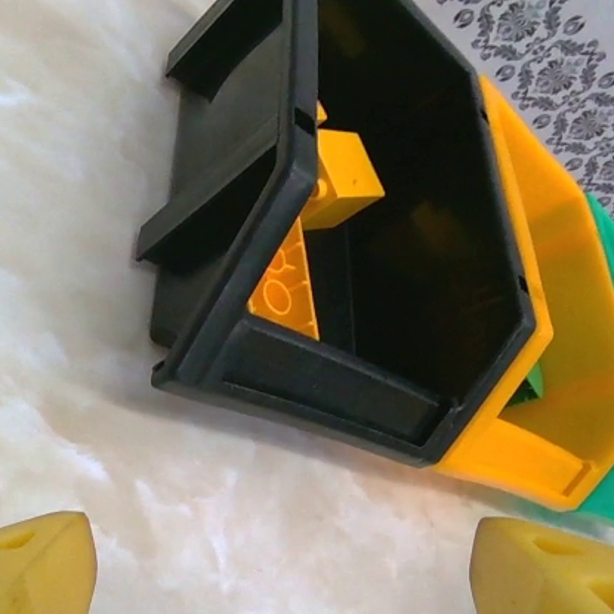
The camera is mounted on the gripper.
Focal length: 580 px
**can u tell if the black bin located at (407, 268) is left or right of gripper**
right

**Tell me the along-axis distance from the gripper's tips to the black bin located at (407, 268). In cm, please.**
17.0 cm

